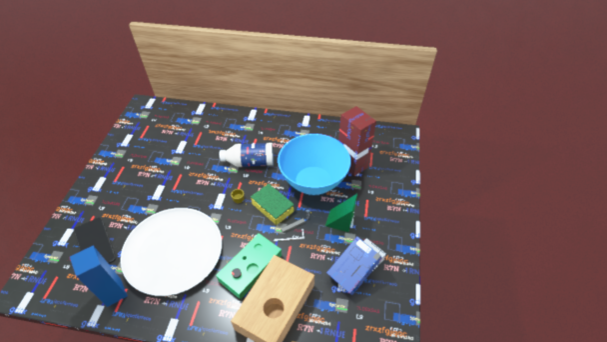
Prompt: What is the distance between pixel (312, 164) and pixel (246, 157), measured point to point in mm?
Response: about 187 mm

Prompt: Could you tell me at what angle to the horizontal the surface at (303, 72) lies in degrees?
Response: about 90 degrees

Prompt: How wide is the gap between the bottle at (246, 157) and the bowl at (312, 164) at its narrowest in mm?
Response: about 38 mm

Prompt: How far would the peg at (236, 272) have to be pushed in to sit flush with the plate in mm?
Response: about 9 mm

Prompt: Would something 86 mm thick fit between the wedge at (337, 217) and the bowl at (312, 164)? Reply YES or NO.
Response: NO

